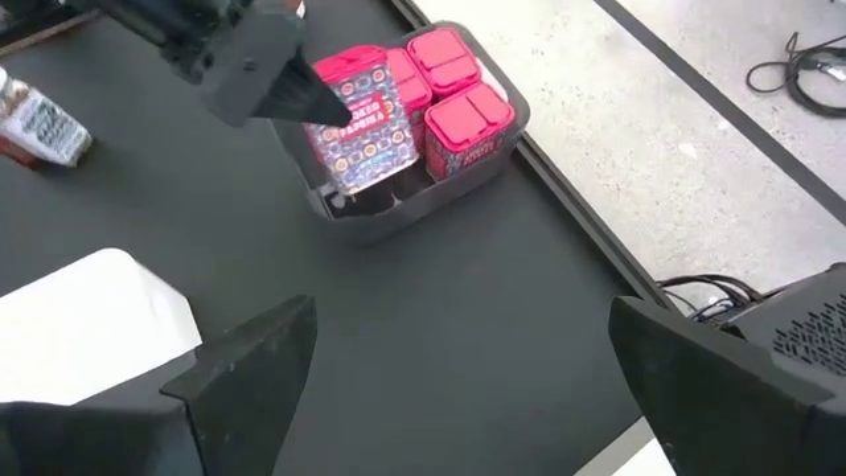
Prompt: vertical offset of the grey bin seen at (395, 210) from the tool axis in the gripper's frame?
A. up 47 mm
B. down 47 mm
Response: B

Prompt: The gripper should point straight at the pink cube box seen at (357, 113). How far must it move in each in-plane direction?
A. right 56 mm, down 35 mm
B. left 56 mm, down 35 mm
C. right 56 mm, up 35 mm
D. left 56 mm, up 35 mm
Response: D

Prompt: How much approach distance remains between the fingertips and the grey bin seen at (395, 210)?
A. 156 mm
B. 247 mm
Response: B

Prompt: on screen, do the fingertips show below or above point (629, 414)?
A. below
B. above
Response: B

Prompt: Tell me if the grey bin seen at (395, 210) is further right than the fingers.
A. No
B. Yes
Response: A

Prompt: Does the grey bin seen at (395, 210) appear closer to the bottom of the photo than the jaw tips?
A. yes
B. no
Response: B

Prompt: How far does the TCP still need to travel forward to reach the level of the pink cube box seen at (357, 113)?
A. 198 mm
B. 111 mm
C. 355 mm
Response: A

